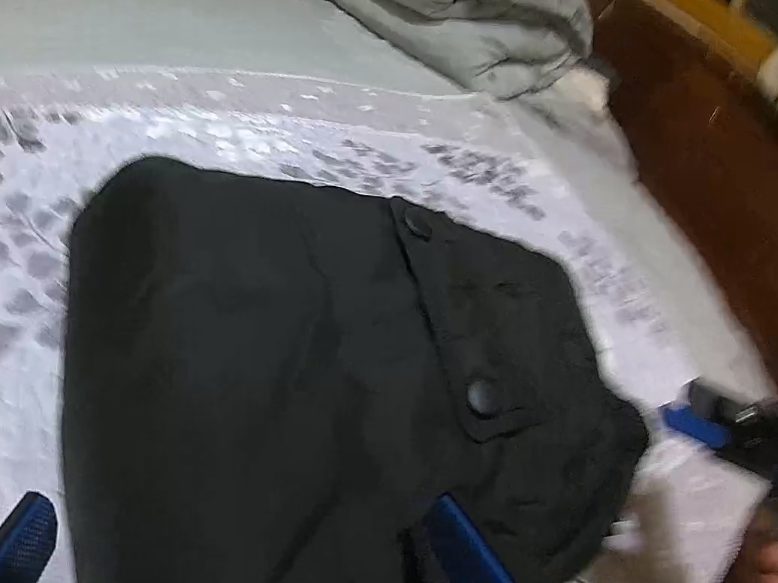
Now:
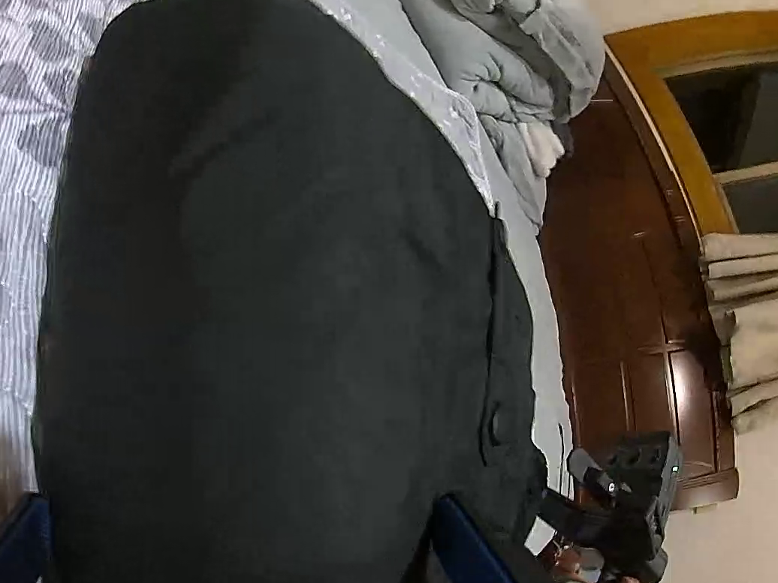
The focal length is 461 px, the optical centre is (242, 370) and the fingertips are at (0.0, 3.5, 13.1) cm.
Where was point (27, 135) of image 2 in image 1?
[42, 333]
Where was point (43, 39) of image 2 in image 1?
[38, 264]
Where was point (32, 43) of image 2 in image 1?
[30, 270]
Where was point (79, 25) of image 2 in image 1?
[60, 241]
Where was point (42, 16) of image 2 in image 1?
[33, 248]
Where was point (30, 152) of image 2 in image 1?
[47, 344]
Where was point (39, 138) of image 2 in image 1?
[51, 332]
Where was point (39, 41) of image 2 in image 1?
[35, 267]
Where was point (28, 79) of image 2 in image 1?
[34, 297]
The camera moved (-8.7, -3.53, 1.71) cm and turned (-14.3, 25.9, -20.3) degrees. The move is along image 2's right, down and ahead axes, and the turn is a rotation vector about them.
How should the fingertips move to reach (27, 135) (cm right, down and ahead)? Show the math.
Same point in image 1: (42, 333)
Lens distortion: large, but it has little effect on this depth
Without the rotation = (42, 333) rotated by (14.3, -25.9, 20.3) degrees = (-259, 16)
Parallax in x = -259 − 27 = -286 px
Pixels from centre = -259 − 242 = -501 px
Depth = (focal length × move right − pixels from centre × move ahead) ÷ parallax = (461 × (-8.7) − (-501) × 1.71) ÷ (-286) = (-4010.7 − (-856.71)) ÷ (-286) = -3153.99 ÷ (-286) = 11.0 cm
Right of the camera ≈ -6.2 cm
Down from the camera ≈ -6.8 cm
Offset = (right, down, depth) − fingertips = (-6.2, -6.8, 11.0) − (0.0, 3.5, 13.1) = (-6.2, -10.3, -2.1) cm
Between the fingers? no
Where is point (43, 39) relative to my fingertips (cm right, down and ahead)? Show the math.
Same point in image 1: (38, 264)
Lens distortion: too large to triangulate
Depth ≈ 11.9 cm
Right of the camera ≈ -7.0 cm
Down from the camera ≈ -11.6 cm
Offset = (right, down, depth) − fingertips = (-7.0, -11.6, 11.9) − (0.0, 3.5, 13.1) = (-7.0, -15.1, -1.2) cm
Between the fingers? no
